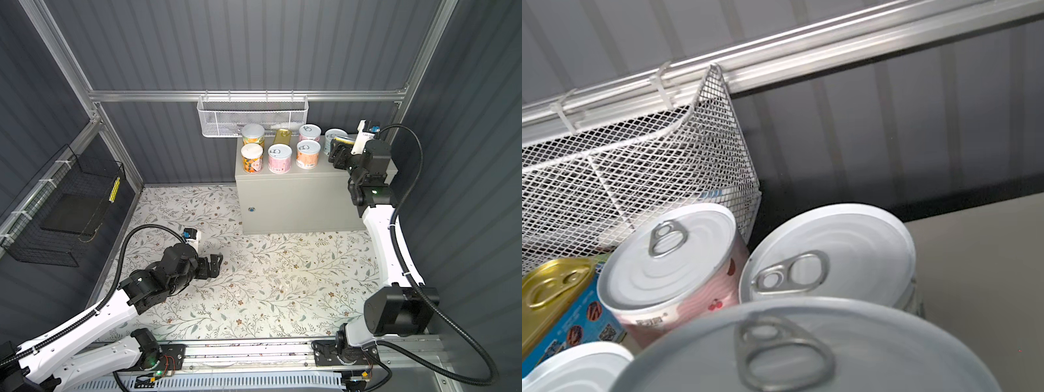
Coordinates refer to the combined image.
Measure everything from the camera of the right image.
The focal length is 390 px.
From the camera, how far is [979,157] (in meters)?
0.368

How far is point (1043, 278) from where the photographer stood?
7.61 inches

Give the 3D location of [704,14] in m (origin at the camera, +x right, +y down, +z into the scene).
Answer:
(-0.064, -0.141, 0.329)

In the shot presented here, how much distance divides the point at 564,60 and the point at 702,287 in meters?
0.282

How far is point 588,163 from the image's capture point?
0.859ft

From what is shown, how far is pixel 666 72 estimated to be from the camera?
338 mm

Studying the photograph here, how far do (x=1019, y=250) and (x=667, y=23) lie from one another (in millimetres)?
308

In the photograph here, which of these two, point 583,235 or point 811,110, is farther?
point 811,110

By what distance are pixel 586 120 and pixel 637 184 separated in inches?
5.29

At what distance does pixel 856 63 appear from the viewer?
0.336m

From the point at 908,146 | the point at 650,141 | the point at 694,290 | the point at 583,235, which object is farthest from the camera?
the point at 908,146

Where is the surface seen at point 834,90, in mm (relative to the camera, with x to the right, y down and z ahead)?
(47, -89, 351)

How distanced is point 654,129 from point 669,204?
4.44 inches

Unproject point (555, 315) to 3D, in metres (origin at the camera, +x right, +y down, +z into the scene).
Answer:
(-0.122, 0.060, 0.223)

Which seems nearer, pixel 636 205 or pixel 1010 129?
pixel 636 205

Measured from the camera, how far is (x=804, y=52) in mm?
320

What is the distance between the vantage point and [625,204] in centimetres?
27.9

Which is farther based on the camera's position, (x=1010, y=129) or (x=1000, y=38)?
(x=1010, y=129)

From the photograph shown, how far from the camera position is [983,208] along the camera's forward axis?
0.249m

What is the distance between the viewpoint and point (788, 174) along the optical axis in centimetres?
40.3

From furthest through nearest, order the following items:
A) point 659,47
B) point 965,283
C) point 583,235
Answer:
point 659,47
point 583,235
point 965,283

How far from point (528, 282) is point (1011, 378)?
0.276m

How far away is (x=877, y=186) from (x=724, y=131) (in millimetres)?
167
